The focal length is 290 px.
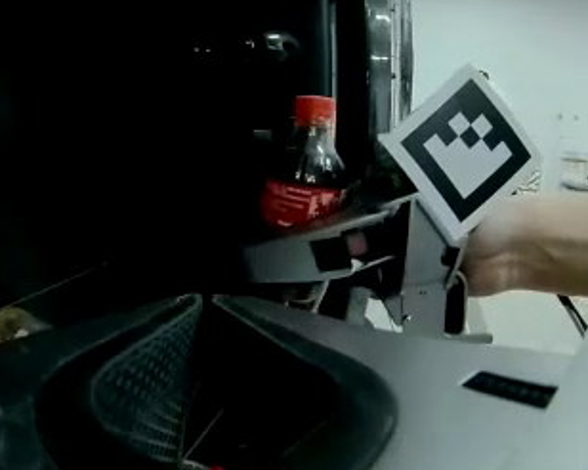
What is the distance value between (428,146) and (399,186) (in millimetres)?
25

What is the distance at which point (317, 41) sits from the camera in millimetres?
218

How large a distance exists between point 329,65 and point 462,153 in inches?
5.77

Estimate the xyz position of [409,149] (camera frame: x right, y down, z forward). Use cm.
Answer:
(5.9, -3.9, 14.4)

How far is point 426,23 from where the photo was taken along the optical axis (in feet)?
8.68

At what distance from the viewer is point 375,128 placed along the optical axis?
0.25 m

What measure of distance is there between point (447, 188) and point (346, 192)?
66 millimetres

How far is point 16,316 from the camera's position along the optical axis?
222 millimetres

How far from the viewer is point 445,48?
2.71 m

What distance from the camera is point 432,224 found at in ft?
0.51

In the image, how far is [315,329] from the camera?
9.2 cm

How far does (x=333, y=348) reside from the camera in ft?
0.27

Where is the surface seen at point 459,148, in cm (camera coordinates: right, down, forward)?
(8.4, -3.8, 14.0)

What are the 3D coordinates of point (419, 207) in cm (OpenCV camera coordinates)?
(6.4, -1.2, 15.1)

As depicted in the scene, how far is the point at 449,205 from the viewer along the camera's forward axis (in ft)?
0.47
